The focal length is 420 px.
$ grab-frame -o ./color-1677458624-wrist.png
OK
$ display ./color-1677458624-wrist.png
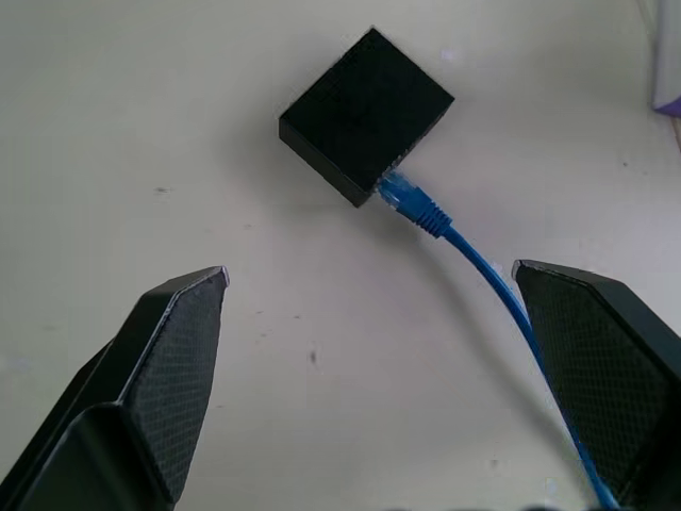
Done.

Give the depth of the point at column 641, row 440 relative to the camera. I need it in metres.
0.062 m

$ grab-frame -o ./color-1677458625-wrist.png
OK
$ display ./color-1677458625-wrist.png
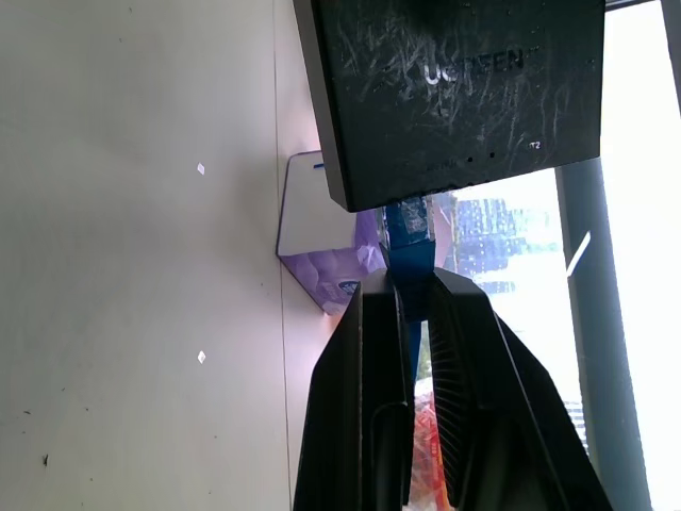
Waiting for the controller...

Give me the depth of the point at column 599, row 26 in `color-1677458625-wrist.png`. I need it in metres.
0.073 m

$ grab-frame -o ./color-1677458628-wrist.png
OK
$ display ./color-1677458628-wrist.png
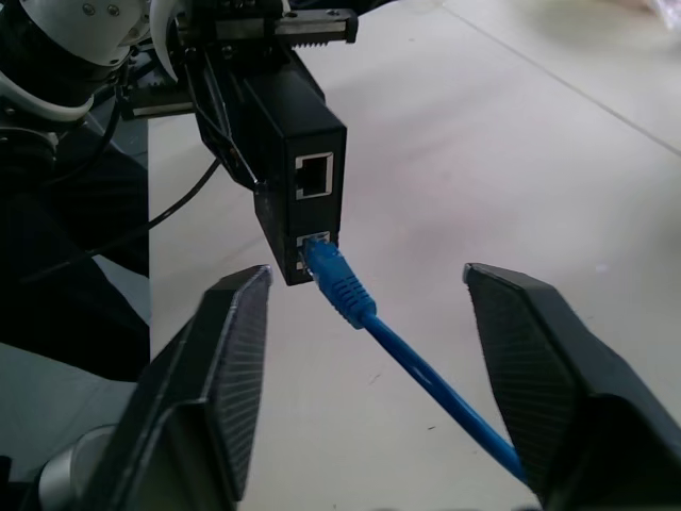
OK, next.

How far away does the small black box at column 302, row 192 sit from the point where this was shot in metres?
0.126 m

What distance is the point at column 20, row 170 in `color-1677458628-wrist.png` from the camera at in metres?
0.254 m

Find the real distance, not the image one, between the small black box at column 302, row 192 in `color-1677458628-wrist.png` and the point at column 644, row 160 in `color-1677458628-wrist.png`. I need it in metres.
0.272 m

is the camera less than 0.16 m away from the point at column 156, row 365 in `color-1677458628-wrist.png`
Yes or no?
yes

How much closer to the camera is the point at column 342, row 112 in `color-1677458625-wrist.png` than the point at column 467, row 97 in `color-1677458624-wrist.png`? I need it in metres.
0.124 m

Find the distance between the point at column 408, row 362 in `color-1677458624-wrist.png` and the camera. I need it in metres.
0.168 m

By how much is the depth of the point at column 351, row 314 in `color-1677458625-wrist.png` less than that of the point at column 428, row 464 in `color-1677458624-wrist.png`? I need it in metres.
0.084 m

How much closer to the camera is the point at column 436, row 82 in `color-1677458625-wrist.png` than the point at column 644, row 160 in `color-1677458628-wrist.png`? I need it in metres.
0.210 m

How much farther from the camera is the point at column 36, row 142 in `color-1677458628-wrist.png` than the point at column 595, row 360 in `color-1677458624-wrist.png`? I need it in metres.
0.175 m

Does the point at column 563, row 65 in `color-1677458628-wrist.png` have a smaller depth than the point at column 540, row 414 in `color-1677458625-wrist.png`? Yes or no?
no

